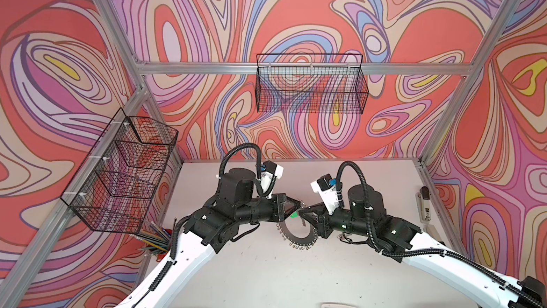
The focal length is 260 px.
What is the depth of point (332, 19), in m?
0.835
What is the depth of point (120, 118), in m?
0.822
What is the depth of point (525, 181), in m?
0.731
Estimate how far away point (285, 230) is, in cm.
75.8
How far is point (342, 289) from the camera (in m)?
0.854
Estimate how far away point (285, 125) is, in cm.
114.9
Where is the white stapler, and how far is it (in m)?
(424, 196), 1.057 m
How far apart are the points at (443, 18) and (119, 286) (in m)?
1.363
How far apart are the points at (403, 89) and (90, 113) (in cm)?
107.9
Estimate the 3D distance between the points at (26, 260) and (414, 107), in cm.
128.7
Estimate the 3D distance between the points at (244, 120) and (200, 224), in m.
0.721
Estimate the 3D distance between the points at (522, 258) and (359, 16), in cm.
88.9
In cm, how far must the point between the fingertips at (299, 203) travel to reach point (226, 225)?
23.6
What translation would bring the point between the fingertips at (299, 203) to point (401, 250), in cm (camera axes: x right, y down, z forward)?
19.9, 8.0, -16.9
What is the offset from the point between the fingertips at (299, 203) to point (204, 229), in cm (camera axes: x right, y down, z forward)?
-18.3, 3.4, -20.0
